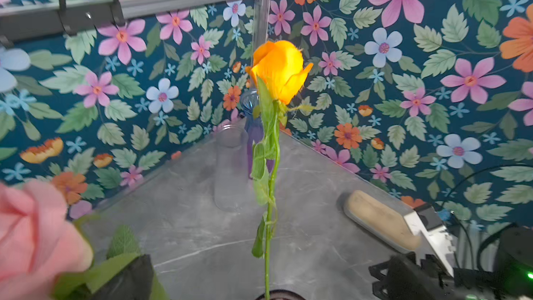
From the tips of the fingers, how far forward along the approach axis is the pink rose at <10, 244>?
7 millimeters
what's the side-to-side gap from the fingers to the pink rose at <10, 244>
Left: 102 millimeters
